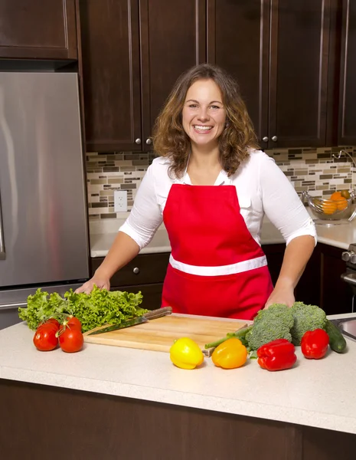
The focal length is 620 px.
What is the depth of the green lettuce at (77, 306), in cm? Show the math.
Edge pixels: (18, 309), (146, 311)
True span ≈ 38.6 cm
Span in the image = sqrt((146 - 18)^2 + (311 - 309)^2) = 128 px
Distance from the camera = focal length * true span / span in the image = 620 * 38.6 / 128 = 187.0 cm
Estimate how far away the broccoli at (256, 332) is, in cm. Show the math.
Edge pixels: (205, 346), (293, 324)
True span ≈ 23.9 cm
Span in the image = sqrt((293 - 205)^2 + (346 - 324)^2) = 91 px
Distance from the camera = focal length * true span / span in the image = 620 * 23.9 / 91 = 162.8 cm
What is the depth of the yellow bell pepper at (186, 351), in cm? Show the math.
Edge pixels: (169, 354), (203, 354)
True span ≈ 8.4 cm
Span in the image = 203 - 169 = 34 px
Distance from the camera = focal length * true span / span in the image = 620 * 8.4 / 34 = 153.2 cm
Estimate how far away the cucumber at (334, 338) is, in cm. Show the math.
Edge pixels: (330, 320), (340, 353)
True span ≈ 9.1 cm
Span in the image = sqrt((340 - 330)^2 + (353 - 320)^2) = 34 px
Distance from the camera = focal length * true span / span in the image = 620 * 9.1 / 34 = 165.9 cm
